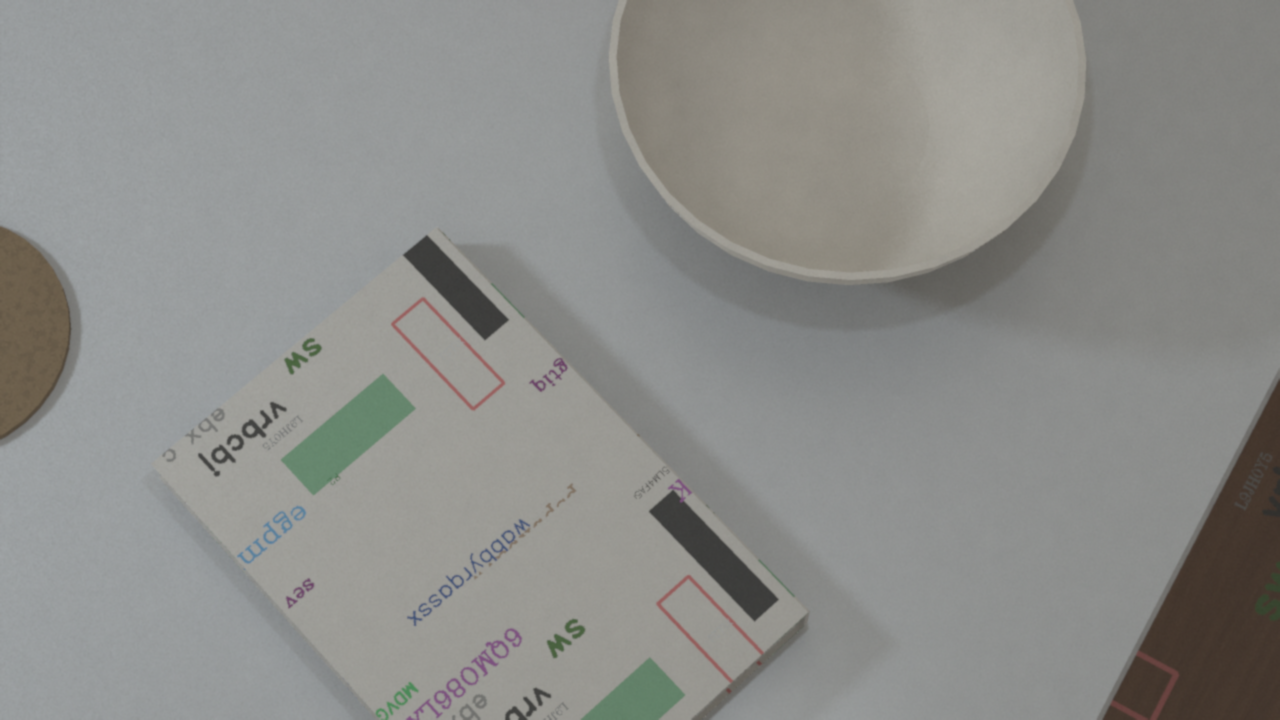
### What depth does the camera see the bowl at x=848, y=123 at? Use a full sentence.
The z-distance from the camera to the bowl at x=848, y=123 is 1096 mm.

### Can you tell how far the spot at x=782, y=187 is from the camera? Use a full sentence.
In camera coordinates, the spot at x=782, y=187 has a depth of 1086 mm.

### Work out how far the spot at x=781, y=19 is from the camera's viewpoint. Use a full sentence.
In this image, the depth of the spot at x=781, y=19 is roughly 1108 mm.

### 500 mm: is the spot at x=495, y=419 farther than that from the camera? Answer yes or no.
yes

